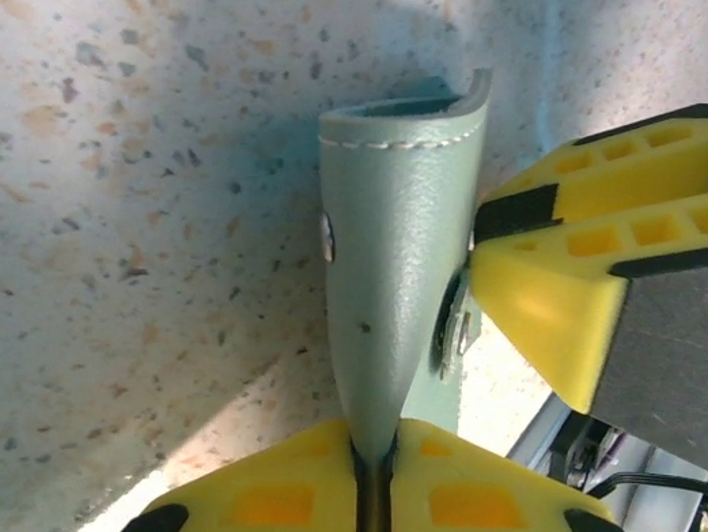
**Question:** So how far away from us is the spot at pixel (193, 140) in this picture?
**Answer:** It's roughly 0.08 m from the lens.

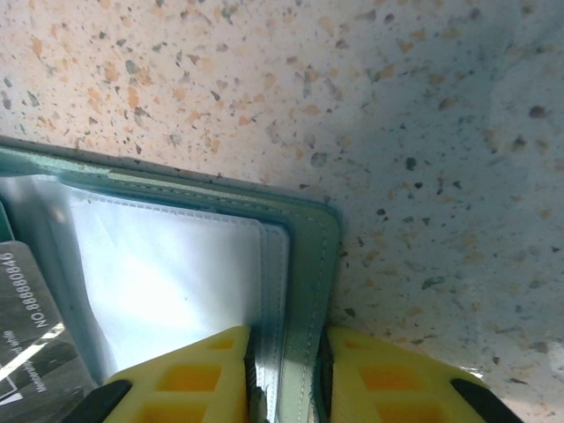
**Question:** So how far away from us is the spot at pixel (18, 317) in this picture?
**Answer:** It's roughly 0.10 m from the lens.

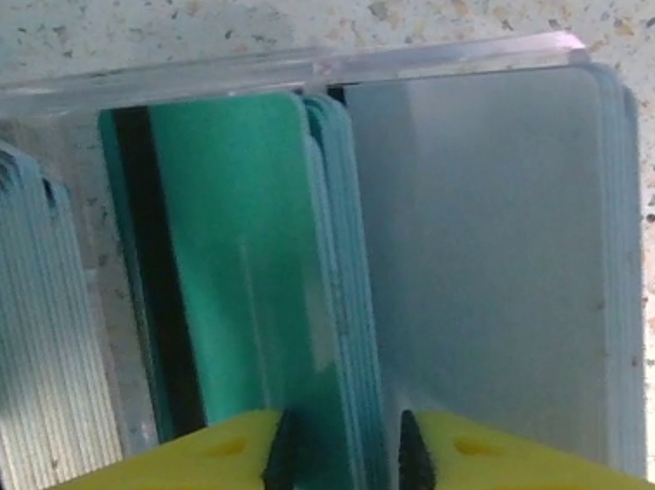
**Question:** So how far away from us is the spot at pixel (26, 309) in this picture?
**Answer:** It's roughly 0.09 m from the lens.

